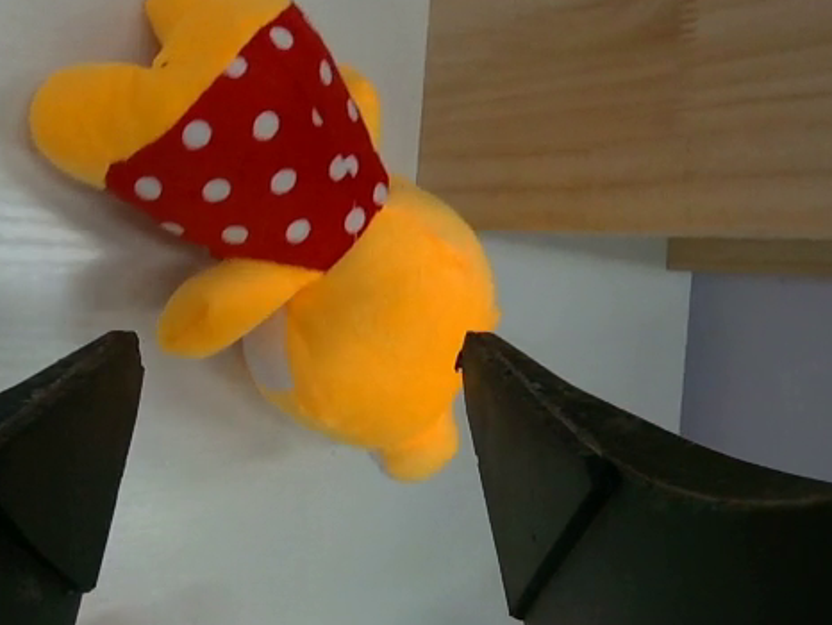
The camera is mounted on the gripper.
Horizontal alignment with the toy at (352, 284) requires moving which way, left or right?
right
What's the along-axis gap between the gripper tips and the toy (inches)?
2.4
